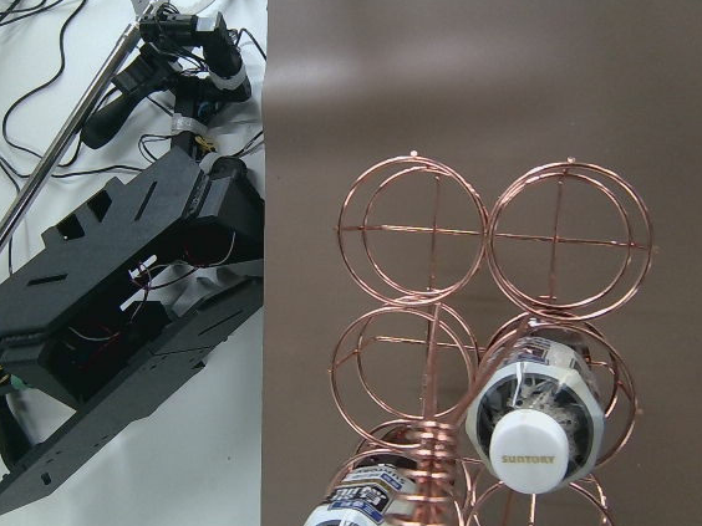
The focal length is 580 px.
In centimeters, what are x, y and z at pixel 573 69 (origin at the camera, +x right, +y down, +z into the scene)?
(19.1, -16.7, 49.7)

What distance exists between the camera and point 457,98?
1.717 feet

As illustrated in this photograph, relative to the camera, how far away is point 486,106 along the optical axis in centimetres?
51.6

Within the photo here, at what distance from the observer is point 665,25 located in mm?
480

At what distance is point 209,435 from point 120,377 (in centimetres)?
17.1

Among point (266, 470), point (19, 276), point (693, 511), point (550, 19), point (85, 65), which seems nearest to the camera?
point (693, 511)

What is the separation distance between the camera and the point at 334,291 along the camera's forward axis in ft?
1.778

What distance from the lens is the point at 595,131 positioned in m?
0.488

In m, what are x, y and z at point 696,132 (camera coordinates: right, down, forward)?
(0.282, -0.107, 0.467)

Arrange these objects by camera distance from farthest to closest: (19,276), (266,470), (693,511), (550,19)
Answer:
(19,276), (266,470), (550,19), (693,511)

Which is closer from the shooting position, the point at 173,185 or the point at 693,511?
the point at 693,511

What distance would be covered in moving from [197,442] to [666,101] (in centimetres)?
59.9

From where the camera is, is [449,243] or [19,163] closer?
[449,243]

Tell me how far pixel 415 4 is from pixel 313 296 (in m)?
0.288

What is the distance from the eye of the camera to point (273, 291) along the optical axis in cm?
55.8

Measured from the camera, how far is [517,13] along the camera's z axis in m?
0.515

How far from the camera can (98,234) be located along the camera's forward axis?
1.887ft

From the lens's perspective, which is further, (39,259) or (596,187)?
(39,259)

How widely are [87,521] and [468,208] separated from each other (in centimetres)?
60.3

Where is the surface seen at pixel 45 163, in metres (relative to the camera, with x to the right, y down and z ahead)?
(-0.370, -0.120, 0.715)

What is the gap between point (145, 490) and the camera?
69.8 centimetres

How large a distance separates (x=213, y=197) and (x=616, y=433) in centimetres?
41.3

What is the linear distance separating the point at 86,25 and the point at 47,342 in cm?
46.4
